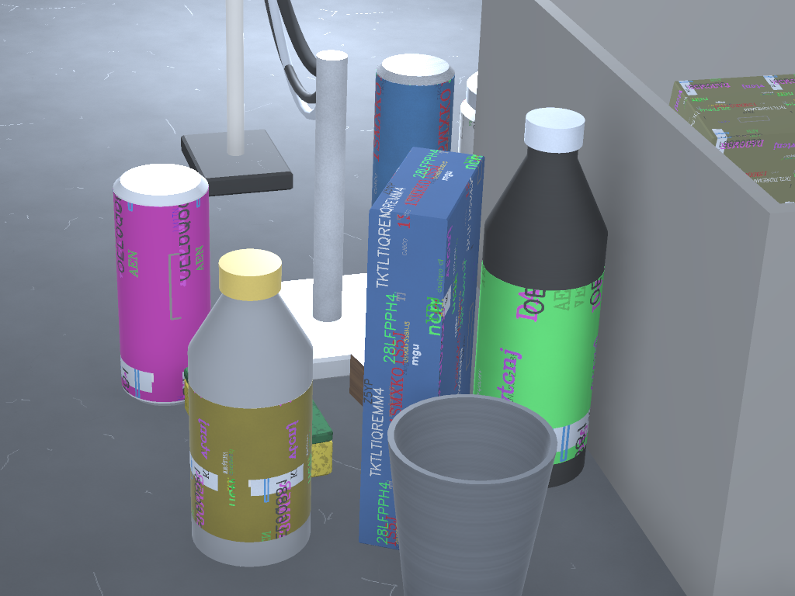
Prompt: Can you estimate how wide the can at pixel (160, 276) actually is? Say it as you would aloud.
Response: fifty-two millimetres

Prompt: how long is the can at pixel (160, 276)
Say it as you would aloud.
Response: one hundred forty millimetres

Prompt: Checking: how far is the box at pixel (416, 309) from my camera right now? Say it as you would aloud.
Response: eight hundred one millimetres

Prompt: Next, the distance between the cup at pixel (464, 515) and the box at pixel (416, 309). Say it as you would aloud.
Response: one hundred four millimetres

